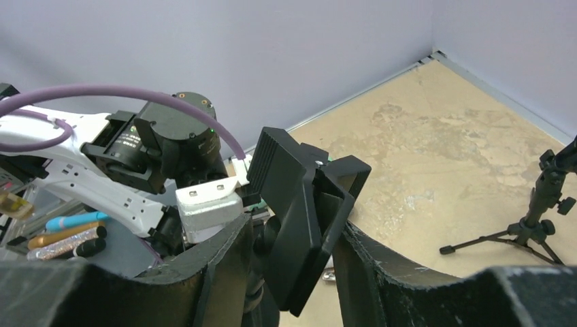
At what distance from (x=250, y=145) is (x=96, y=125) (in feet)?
1.89

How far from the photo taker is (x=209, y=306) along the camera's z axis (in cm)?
7.5

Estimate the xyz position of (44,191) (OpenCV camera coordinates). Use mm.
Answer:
(-1024, 96, 1197)

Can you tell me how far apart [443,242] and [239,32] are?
1.993 feet

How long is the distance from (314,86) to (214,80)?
26.8 cm

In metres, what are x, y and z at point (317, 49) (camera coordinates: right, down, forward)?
(0.060, -0.302, 0.754)

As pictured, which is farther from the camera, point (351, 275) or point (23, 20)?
point (23, 20)

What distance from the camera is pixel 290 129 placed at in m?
0.84

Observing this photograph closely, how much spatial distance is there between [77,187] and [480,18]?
0.84 m

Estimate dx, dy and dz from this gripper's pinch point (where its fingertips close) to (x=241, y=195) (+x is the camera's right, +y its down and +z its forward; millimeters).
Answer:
(-37, -6, 68)

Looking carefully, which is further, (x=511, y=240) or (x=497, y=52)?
(x=497, y=52)

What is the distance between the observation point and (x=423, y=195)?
1.847 ft

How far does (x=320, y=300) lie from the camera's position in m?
0.51

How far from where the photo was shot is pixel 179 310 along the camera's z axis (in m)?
0.06

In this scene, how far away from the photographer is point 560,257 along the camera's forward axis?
1.404 ft

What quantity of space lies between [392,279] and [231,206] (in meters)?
0.16

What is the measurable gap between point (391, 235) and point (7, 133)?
1.875ft

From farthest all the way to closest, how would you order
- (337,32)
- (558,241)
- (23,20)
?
(337,32)
(23,20)
(558,241)

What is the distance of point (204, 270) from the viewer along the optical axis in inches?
2.99

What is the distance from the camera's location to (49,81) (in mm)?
645

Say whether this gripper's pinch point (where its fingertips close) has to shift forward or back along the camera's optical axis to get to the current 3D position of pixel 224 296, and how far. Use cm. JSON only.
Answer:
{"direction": "back", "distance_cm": 5.6}

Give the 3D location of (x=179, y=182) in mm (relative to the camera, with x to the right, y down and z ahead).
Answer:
(-115, 15, 297)

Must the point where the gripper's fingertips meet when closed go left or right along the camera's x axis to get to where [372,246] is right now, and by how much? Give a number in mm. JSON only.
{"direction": "right", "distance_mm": 28}

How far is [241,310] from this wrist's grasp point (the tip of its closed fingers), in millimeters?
47

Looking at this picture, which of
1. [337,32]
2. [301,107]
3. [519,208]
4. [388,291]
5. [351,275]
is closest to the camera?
[388,291]

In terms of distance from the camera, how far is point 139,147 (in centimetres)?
30.9

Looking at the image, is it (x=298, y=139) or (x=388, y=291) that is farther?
(x=298, y=139)
